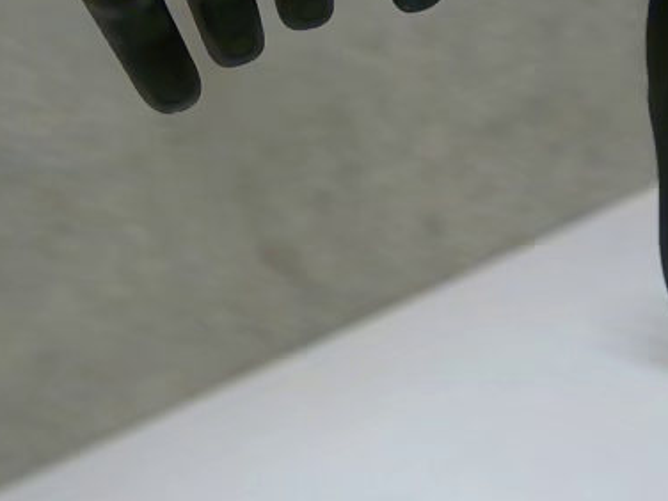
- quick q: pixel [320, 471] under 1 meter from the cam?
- Yes
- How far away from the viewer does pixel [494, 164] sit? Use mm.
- The camera is 841 millimeters from pixel [494, 164].
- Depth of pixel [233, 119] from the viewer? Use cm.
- Roughly 71.8 centimeters.
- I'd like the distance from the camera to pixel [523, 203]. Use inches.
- Its depth is about 34.0 inches.
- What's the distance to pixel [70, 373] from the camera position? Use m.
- Pixel [70, 373] sits about 0.699 meters away.
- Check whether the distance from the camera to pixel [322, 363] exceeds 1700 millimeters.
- No
